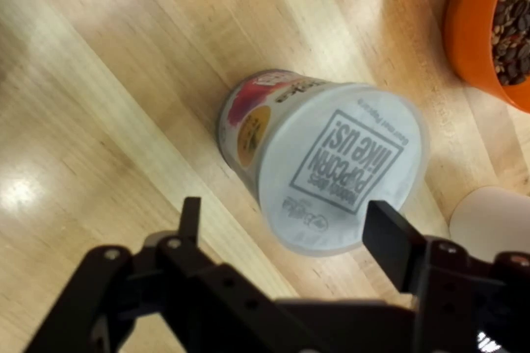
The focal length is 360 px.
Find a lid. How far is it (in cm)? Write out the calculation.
Pixel: (347, 147)
Edge pixels: (270, 226), (409, 102)
Apparent size = √((409 − 270)² + (226 − 102)²) = 186 px
True size ≈ 7.8 cm
Distance from the camera = focal length × true size / apparent size = 360 × 7.8 / 186 = 15.1 cm
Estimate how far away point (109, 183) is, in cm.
22.9
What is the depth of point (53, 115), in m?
0.21
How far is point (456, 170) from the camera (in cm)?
28.0
